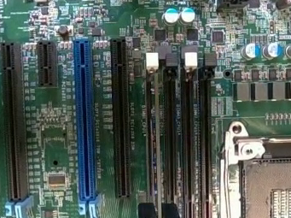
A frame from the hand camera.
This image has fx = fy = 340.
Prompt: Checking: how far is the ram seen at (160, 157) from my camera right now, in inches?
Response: 7 inches

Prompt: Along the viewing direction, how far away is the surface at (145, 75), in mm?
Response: 196 millimetres

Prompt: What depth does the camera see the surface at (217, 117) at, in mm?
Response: 200 millimetres

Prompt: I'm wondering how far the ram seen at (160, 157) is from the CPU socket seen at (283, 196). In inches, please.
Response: 3 inches

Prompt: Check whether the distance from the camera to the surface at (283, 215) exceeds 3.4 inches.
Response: Yes

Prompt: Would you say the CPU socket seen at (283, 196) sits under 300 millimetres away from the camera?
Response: Yes

